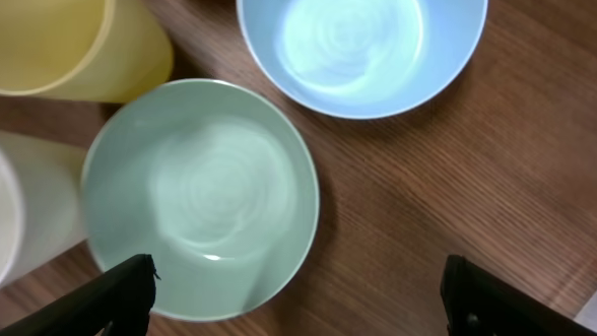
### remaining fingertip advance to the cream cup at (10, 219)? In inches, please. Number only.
1.3

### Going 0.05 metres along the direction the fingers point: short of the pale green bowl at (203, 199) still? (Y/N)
Y

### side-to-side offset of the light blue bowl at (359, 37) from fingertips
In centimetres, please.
right: 3.7

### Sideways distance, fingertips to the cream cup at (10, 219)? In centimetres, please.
left: 11.3

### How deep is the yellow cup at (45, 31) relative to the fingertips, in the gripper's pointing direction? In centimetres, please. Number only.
11.9

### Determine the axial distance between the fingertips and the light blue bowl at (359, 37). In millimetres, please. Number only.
145

